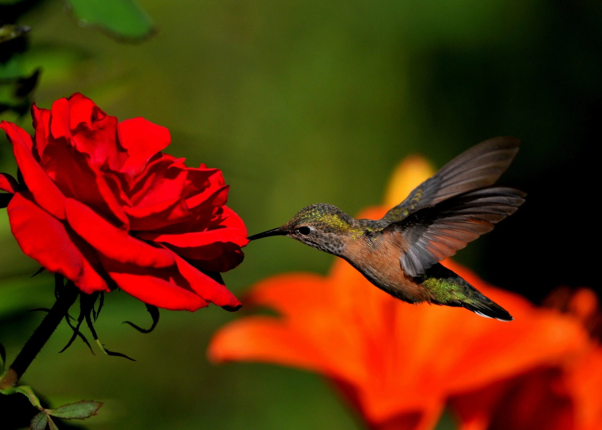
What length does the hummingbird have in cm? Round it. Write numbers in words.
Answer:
eight centimetres
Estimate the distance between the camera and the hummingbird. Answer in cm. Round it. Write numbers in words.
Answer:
thirty centimetres
